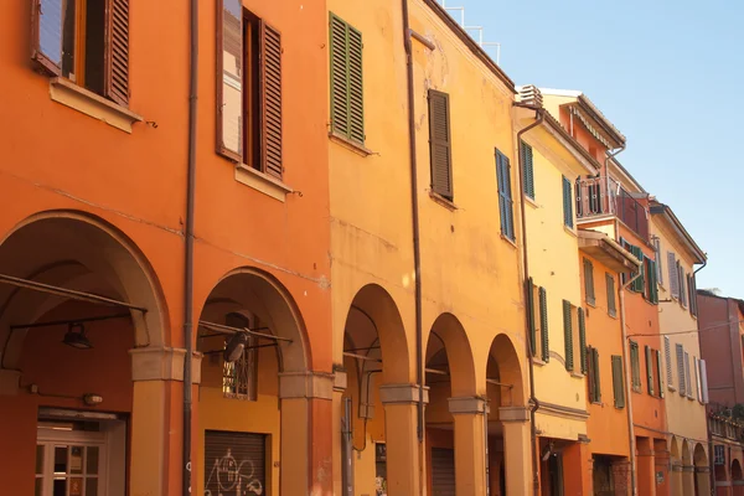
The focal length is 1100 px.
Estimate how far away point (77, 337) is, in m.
11.48
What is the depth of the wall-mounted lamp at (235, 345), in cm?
1141.4
